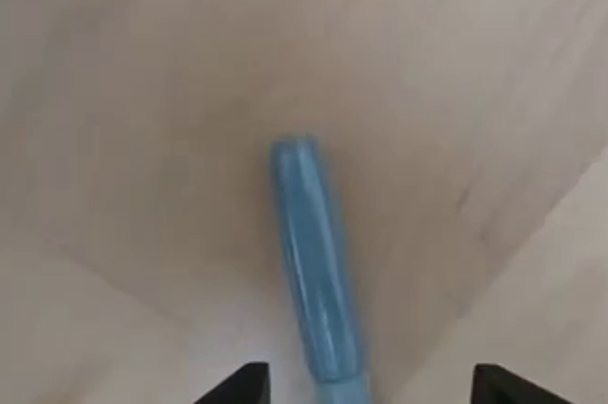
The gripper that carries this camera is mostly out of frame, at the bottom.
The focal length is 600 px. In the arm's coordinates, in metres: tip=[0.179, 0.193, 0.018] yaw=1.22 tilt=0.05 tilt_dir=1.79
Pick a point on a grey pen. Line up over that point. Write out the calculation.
Grey pen: at (327, 349)
Spot straight below the gripper: (351, 325)
Offset right in the image ≈ -0.006 m
Offset up in the image ≈ -0.005 m
Image right, in the arm's axes = (cos(yaw), sin(yaw)) = (cos(1.22), sin(1.22)) = (0.344, 0.939)
Image up, in the arm's axes = (-sin(yaw), cos(yaw)) = (-0.939, 0.344)
Move = offset right × image right + offset up × image up = -0.006 × (0.344, 0.939) + (-0.005) × (-0.939, 0.344) = (0.003, -0.007) m
New position = tip + move = (0.179, 0.193) + (0.003, -0.007) = (0.182, 0.186) m
Distance to move = √(0.003² + (-0.007)²) = 0.008 m
Lined up already (within 0.02 m)? 0.008 < 0.02, so yes
